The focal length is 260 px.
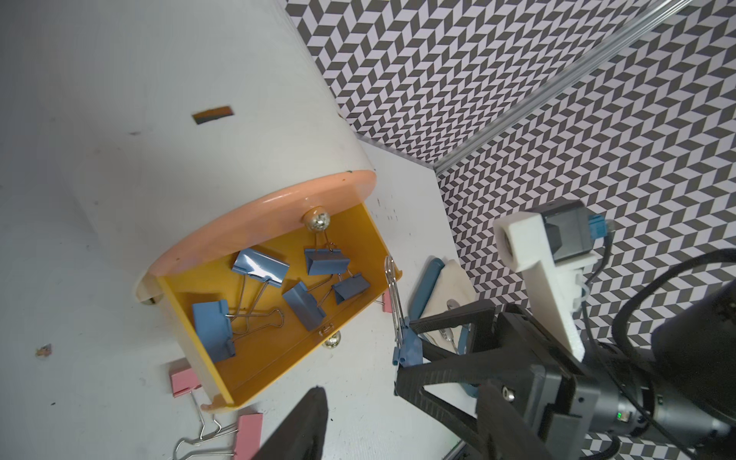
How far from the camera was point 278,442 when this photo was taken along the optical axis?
65 millimetres

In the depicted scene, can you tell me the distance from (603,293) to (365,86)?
2.363 ft

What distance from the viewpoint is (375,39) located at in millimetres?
471

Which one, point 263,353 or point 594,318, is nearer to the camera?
point 263,353

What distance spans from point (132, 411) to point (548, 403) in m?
0.38

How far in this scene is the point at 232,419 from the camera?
1.031 ft

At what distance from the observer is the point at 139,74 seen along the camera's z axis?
15.2 cm

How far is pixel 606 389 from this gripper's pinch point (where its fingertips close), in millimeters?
149

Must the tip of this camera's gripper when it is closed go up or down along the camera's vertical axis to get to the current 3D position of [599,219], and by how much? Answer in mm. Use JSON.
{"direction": "up", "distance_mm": 67}

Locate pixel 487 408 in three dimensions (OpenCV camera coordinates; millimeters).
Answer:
(30, 47, 81)

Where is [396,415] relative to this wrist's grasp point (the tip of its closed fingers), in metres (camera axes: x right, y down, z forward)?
(0.011, 0.245, 0.389)

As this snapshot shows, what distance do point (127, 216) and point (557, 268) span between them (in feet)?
0.87

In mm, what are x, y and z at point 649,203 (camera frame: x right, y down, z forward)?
(576, -94, 573)

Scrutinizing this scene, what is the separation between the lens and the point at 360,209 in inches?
13.31

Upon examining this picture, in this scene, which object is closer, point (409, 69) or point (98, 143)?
point (98, 143)

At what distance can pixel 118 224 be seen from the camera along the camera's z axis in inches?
6.47

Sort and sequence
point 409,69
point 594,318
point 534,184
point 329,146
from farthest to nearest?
point 534,184 → point 594,318 → point 409,69 → point 329,146

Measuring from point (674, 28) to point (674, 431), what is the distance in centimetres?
79.0

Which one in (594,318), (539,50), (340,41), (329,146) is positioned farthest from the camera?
(594,318)

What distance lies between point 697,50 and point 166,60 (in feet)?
2.89

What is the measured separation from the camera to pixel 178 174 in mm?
154

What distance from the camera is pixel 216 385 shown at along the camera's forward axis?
0.617 ft

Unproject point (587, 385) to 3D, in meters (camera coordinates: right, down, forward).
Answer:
(0.102, 0.067, 0.134)

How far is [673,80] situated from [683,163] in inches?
6.58

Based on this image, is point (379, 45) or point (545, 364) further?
point (379, 45)

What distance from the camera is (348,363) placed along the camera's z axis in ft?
1.47

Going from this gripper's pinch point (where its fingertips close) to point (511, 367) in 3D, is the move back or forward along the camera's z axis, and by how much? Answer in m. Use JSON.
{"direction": "forward", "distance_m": 0.048}
